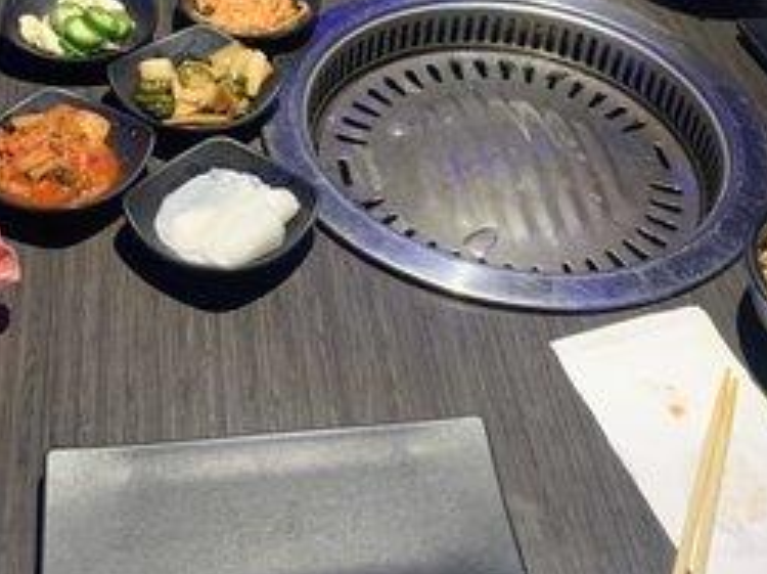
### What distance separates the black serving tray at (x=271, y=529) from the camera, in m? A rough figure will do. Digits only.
0.70

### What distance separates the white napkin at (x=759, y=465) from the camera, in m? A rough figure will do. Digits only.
0.76

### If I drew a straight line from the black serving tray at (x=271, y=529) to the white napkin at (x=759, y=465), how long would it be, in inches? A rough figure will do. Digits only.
10

